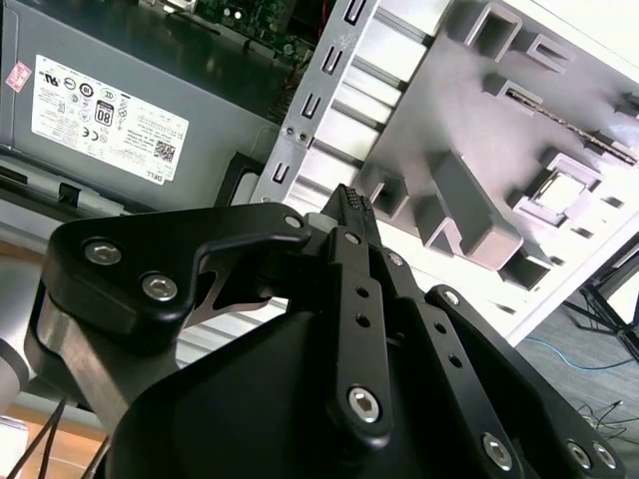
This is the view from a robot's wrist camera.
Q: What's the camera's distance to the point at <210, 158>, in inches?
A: approximately 8.4 inches
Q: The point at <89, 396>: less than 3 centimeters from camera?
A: no
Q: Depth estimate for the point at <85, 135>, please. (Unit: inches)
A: approximately 8.3 inches
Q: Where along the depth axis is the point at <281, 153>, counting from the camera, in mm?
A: approximately 197 millimeters
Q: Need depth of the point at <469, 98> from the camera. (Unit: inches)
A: approximately 13.2 inches
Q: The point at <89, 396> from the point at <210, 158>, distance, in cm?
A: approximately 16.0 centimeters
